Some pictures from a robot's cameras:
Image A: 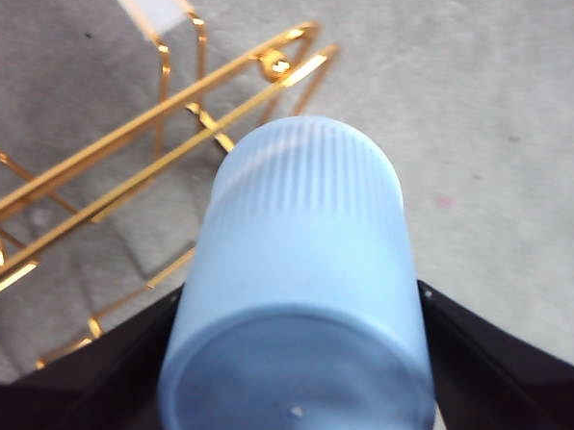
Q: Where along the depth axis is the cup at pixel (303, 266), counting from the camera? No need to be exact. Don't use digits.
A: eighty-nine millimetres
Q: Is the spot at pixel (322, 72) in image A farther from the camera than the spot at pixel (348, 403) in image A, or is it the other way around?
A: the spot at pixel (322, 72) in image A
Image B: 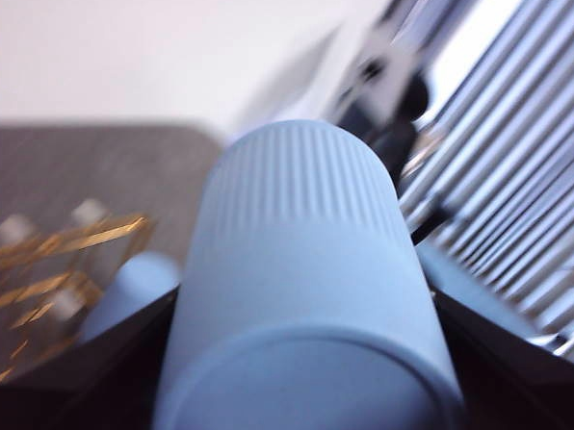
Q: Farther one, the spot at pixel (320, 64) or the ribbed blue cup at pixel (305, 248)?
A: the spot at pixel (320, 64)
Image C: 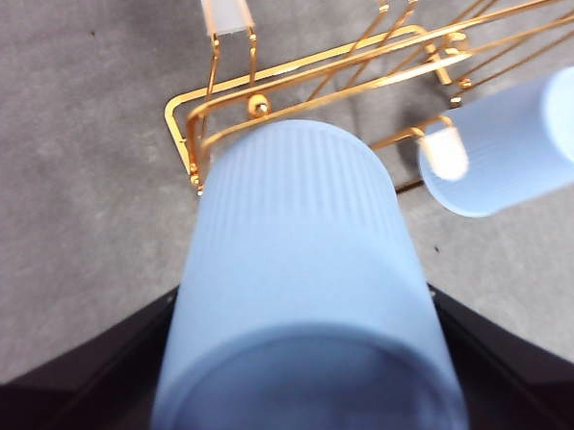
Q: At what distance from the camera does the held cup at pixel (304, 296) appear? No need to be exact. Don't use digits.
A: seventy-six millimetres
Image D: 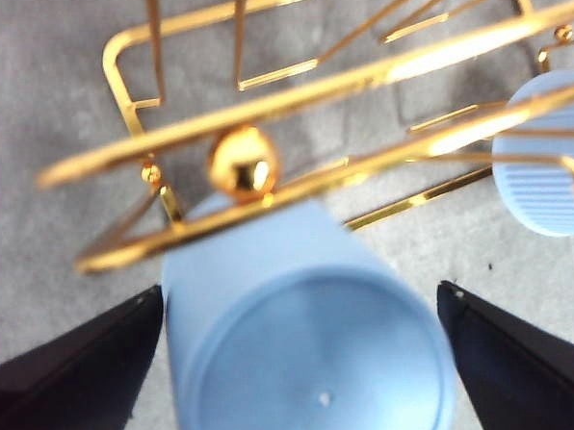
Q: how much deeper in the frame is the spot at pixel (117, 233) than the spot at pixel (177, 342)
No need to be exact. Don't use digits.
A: one hundred sixteen millimetres
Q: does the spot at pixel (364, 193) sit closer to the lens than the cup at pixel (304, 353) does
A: no
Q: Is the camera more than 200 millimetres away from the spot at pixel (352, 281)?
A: no
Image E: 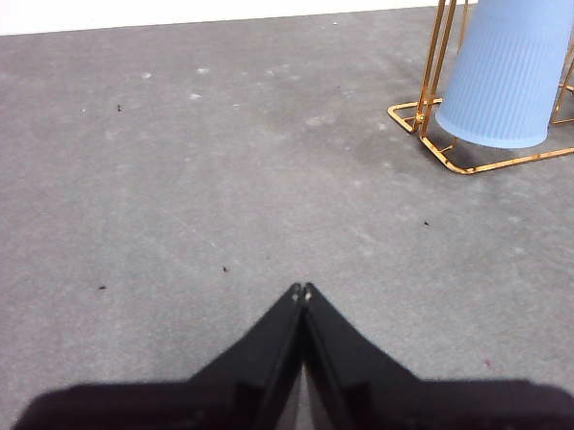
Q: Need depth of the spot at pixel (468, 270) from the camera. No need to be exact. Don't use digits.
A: two hundred seventy-six millimetres
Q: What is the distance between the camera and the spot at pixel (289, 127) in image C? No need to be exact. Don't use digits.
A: one hundred twenty-two millimetres
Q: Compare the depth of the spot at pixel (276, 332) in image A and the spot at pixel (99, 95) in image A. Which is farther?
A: the spot at pixel (99, 95) in image A
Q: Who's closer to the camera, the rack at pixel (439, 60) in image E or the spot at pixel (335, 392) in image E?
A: the spot at pixel (335, 392) in image E
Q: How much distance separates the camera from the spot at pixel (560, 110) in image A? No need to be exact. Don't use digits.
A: three hundred eighty-one millimetres
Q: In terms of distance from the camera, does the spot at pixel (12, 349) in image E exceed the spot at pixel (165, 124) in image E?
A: no
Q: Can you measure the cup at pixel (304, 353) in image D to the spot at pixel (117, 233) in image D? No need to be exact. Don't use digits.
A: one hundred fifty-five millimetres
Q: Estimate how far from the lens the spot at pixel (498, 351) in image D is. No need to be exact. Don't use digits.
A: ninety-nine millimetres
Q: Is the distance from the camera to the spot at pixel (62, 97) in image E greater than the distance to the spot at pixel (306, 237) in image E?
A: yes
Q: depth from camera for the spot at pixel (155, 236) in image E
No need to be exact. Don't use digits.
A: three hundred millimetres
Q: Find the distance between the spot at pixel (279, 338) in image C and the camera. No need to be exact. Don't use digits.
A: seventy-two millimetres
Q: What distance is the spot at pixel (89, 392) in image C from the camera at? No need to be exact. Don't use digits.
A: eighty-one millimetres
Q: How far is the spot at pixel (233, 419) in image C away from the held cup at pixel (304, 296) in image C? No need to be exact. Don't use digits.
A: twenty-four millimetres
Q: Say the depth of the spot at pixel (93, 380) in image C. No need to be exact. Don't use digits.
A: eighty-two millimetres
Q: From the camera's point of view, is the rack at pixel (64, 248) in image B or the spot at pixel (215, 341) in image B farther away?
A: the rack at pixel (64, 248) in image B
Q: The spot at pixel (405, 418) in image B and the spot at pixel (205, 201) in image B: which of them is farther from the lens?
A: the spot at pixel (205, 201) in image B
